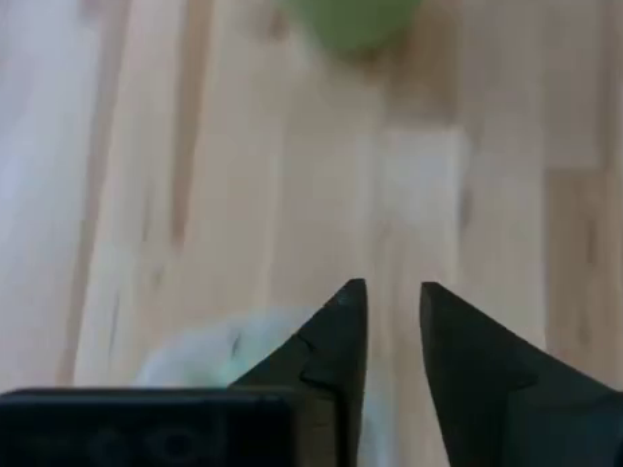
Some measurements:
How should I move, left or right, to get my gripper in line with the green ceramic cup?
left
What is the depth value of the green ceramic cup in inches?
8.1
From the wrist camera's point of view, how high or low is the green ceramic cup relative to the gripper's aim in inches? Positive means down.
-3.2
